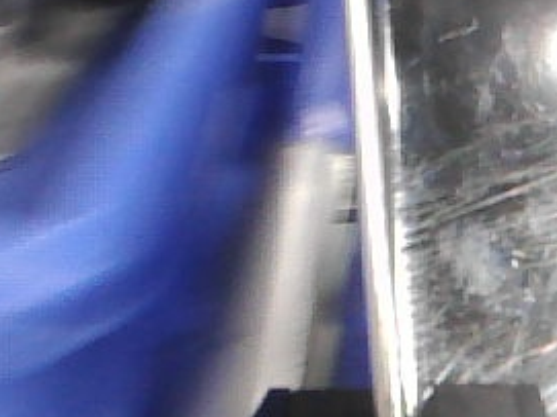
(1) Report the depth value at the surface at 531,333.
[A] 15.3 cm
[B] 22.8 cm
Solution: [A]
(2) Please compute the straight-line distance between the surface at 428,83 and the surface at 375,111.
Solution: 2.2 cm
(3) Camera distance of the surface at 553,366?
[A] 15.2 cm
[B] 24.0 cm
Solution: [A]
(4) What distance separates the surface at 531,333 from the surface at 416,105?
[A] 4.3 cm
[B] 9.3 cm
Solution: [A]
